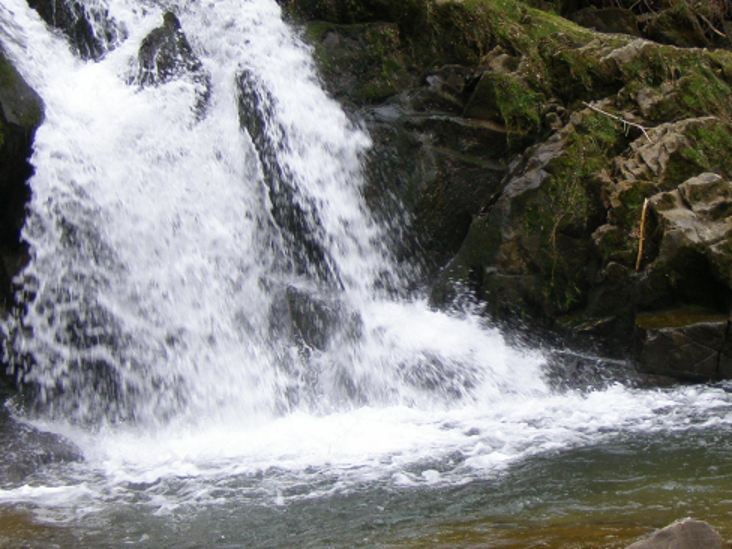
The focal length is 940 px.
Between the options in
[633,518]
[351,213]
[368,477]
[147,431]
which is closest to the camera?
[633,518]

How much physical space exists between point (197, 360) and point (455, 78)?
3.83 m

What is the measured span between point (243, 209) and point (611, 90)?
12.6 feet

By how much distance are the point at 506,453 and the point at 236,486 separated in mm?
1760

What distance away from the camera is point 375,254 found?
29.4 ft

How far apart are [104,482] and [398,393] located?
2.42 meters

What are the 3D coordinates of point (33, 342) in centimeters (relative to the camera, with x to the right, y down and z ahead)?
(-262, 53, 786)

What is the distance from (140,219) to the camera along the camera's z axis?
827 centimetres

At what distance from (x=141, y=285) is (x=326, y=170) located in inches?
82.8

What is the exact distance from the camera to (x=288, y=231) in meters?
8.82

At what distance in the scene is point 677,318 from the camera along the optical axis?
26.3ft

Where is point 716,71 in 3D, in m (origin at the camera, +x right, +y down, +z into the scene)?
(3.64, -2.11, 9.39)

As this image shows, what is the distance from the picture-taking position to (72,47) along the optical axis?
922 cm

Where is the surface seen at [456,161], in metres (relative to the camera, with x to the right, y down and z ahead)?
(0.89, -1.11, 9.10)

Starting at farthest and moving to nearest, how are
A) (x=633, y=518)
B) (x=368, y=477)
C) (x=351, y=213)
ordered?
(x=351, y=213)
(x=368, y=477)
(x=633, y=518)

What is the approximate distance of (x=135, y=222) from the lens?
27.0 ft

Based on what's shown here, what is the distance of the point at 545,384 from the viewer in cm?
800

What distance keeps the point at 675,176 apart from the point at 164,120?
4.78 meters

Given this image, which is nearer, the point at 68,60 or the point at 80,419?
the point at 80,419

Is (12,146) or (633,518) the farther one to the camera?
(12,146)

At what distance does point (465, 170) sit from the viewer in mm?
9073

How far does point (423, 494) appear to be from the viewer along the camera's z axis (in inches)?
221

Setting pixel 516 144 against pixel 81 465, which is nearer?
pixel 81 465
